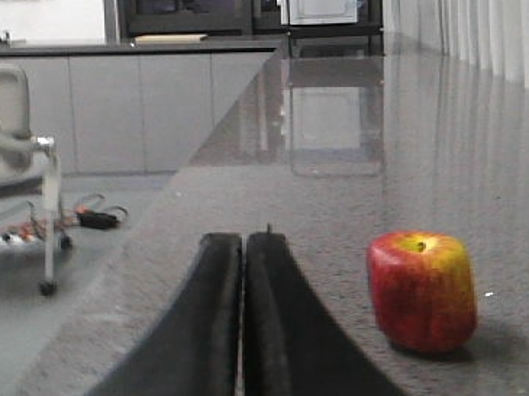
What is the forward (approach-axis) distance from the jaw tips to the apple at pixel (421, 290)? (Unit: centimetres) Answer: Along where the gripper points, the separation between its tips and the apple at pixel (421, 290) is 25.0 cm.
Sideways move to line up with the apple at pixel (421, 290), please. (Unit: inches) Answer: For the fingers to line up with the apple at pixel (421, 290), the hand should shift 4.1 in to the right.
